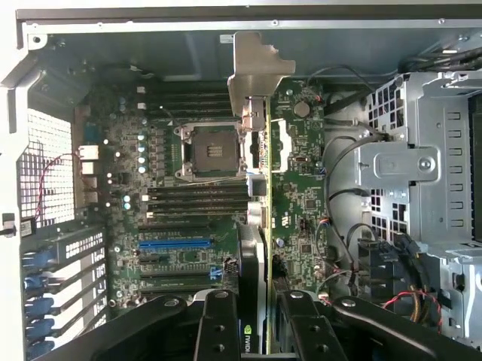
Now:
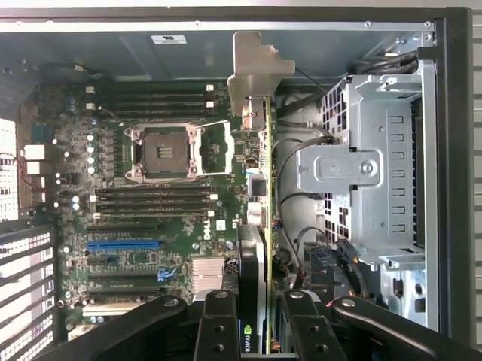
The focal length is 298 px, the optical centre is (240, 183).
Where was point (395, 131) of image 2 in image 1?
[453, 128]
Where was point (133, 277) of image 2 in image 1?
[184, 276]
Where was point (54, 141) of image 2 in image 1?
[105, 141]
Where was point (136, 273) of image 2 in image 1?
[187, 272]
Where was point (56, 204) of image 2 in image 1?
[107, 204]
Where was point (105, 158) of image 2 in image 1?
[154, 157]
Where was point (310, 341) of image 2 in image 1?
on the gripper
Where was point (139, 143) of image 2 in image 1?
[189, 142]
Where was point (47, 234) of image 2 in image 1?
[100, 234]
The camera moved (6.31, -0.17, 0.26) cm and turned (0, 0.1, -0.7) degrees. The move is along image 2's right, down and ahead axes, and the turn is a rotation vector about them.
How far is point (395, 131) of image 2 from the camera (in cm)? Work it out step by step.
Match in image 1: (453, 128)
Lens distortion: small
With the camera's turn undone = (453, 128) rotated by (0, -0.1, 0.7) degrees = (453, 131)
Shift in x = 453 - 395 = 58 px
Pixels from centre = 453 - 240 = 213 px
Depth = (focal length · move right - pixels from centre · move ahead) / shift = (298 · 6.31 - 213 · 0.26) / 58 = (1880.38 - 55.38) / 58 = 1825 / 58 = 31.5 cm
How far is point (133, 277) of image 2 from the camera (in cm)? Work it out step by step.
Match in image 1: (184, 276)
Lens distortion: small
With the camera's turn undone = (184, 276) rotated by (0, -0.1, 0.7) degrees = (182, 275)
Shift in x = 182 - 133 = 49 px
Pixels from centre = 182 - 240 = -58 px
Depth = (focal length · move right - pixels from centre · move ahead) / shift = (298 · 6.31 - (-58) · 0.26) / 49 = (1880.38 - (-15.08)) / 49 = 1895.46 / 49 = 38.7 cm
